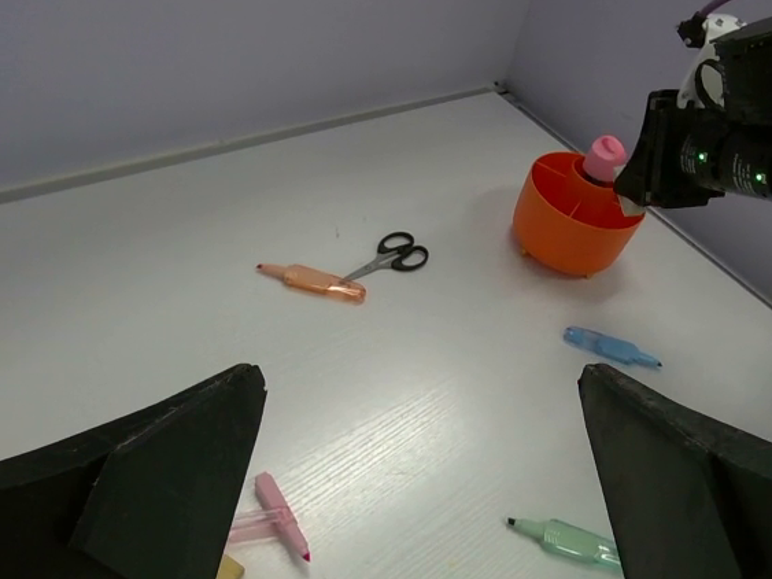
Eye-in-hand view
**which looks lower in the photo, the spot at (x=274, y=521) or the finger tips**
the spot at (x=274, y=521)

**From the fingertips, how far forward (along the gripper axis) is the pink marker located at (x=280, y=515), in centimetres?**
roughly 5.5 cm

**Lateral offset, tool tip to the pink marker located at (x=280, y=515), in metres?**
0.116 m to the left

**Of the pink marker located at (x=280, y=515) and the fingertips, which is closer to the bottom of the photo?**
the pink marker located at (x=280, y=515)

